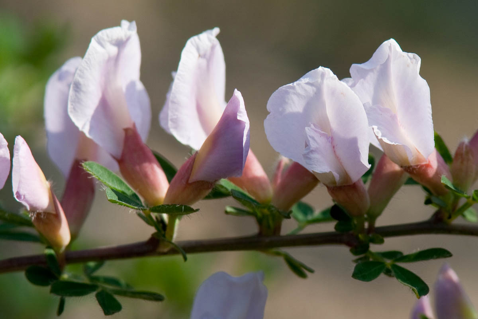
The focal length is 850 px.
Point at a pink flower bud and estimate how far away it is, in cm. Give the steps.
Position in the image: (38, 196)
Edge pixels: (15, 138), (62, 249)
Apparent span = sqrt((62 - 15)^2 + (249 - 138)^2) = 121 px
Actual span: about 1.7 cm
Depth = focal length * actual span / apparent span = 850 * 1.7 / 121 = 11.9 cm
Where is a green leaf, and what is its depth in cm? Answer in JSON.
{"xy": [110, 179], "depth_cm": 12.4}
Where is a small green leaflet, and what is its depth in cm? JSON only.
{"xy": [410, 280], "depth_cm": 12.3}
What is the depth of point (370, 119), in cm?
11.8
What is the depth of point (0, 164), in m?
0.116
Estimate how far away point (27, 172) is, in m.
0.115
